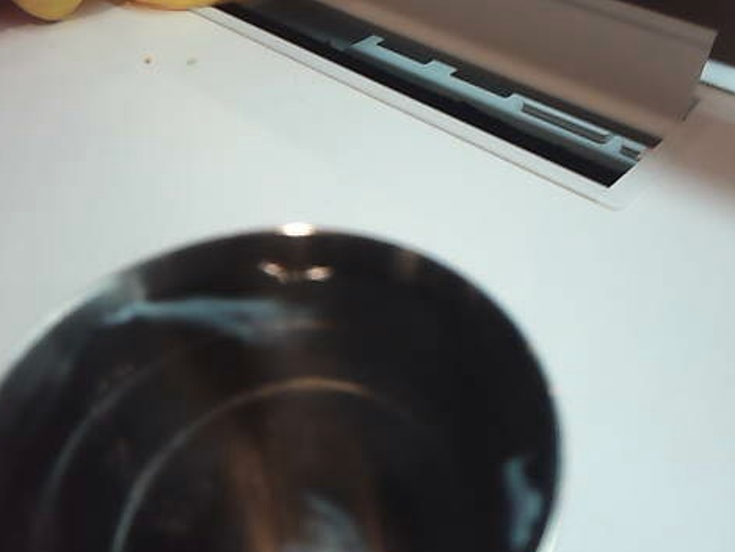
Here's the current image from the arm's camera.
In three-dimensional space, how far apart are point <665, 115> and point <536, 83> (m)? Just the number.
Answer:
0.085
which is nearer, point <536, 83> or point <680, 372>
Answer:
point <680, 372>
Which sits closer to the camera, point <665, 356> or point <557, 121>, in this frame?
Answer:
point <665, 356>
Please tell me the depth of point <24, 190> as seen from the camera. [m] Just the number.
Answer:
0.397
